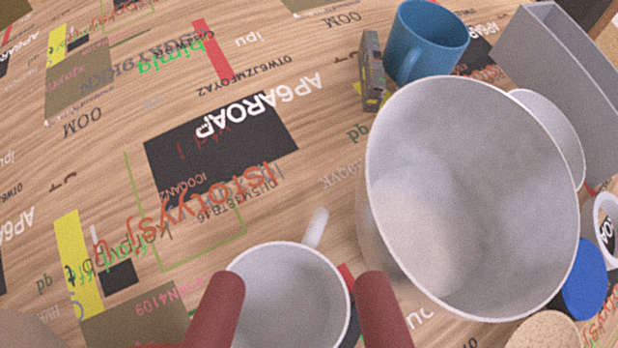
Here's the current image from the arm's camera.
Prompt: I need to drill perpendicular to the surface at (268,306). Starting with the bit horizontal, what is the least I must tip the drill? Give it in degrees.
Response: 90°.

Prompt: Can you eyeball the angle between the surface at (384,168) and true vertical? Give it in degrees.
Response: 17°.

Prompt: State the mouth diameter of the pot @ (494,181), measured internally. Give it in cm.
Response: 15.5 cm.

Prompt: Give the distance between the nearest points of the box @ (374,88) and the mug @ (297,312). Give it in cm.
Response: 12.2 cm.

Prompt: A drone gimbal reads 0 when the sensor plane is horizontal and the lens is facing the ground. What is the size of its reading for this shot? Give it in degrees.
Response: 25°.

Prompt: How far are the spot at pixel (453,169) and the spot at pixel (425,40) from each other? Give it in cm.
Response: 12.3 cm.

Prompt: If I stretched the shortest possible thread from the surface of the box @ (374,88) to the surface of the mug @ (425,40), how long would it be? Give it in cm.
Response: 1.3 cm.

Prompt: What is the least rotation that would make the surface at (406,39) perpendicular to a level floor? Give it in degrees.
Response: 0°.

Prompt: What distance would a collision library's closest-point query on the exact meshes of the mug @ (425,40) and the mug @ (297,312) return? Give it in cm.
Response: 14.9 cm.

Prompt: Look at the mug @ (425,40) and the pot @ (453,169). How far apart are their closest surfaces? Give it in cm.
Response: 6.1 cm.

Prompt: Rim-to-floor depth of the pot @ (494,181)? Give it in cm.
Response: 10.1 cm.

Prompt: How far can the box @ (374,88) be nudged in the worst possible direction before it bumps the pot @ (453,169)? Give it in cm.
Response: 5.1 cm.

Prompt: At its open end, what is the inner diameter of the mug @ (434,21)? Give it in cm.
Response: 7.7 cm.

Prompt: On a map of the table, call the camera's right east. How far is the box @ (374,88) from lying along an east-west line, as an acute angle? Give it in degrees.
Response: 89°.

